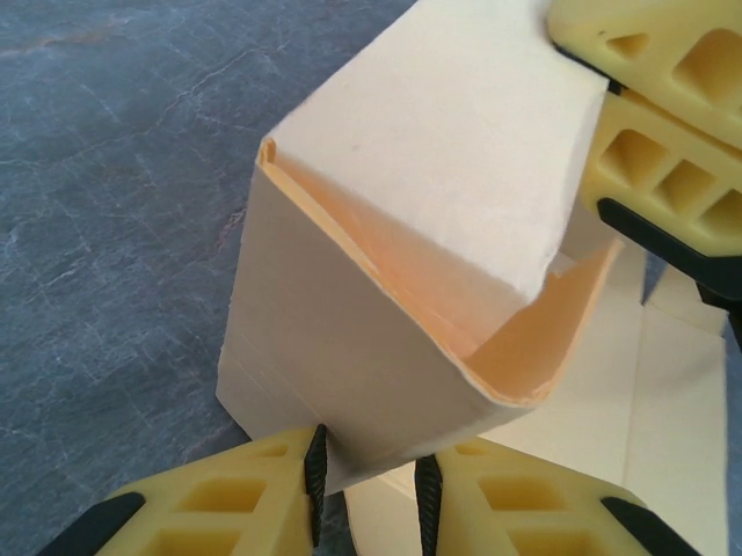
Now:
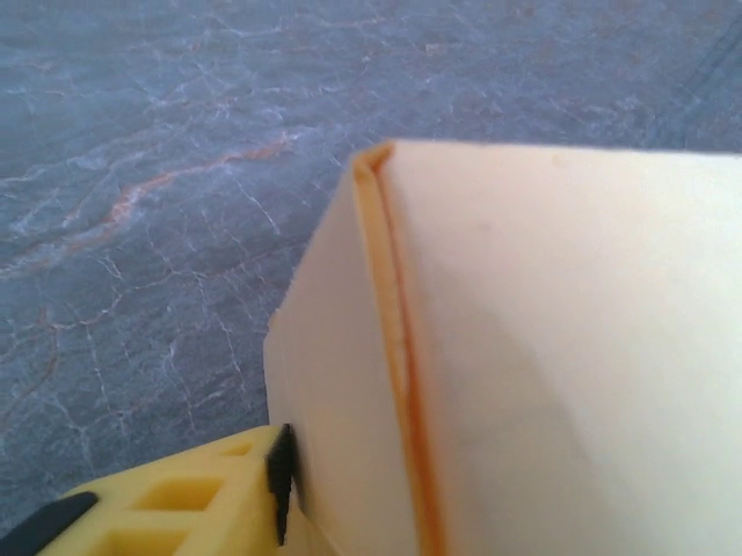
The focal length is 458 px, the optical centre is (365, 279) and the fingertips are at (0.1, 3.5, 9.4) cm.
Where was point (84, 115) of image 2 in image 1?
out of view
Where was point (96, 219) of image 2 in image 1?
out of view
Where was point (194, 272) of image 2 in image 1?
[26, 162]
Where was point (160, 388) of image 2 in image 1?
[6, 272]
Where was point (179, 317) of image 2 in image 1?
[16, 206]
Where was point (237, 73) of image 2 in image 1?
out of view
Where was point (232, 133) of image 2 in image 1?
[49, 13]
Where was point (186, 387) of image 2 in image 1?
[34, 269]
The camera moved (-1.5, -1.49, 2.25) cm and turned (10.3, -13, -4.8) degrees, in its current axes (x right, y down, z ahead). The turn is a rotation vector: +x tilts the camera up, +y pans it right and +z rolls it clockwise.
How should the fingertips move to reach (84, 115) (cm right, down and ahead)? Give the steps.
In image 1: out of view, so can't triangulate
Depth by eye ≈ 19.0 cm
Right of the camera ≈ -11.8 cm
Down from the camera ≈ -6.9 cm
Offset = (right, down, depth) - fingertips = (-11.8, -6.9, 19.0) - (0.1, 3.5, 9.4) = (-11.9, -10.4, 9.6) cm
Between the fingers? no
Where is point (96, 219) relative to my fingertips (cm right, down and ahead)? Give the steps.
In image 1: out of view, so can't triangulate
Depth by eye ≈ 16.0 cm
Right of the camera = (x - centre x) * depth / focal length = (96 - 365) * 16.0 / 458 = -9.4 cm
Down from the camera = (y - centre y) * depth / focal length = (219 - 279) * 16.0 / 458 = -2.1 cm
Offset = (right, down, depth) - fingertips = (-9.4, -2.1, 16.0) - (0.1, 3.5, 9.4) = (-9.5, -5.6, 6.6) cm
Between the fingers? no
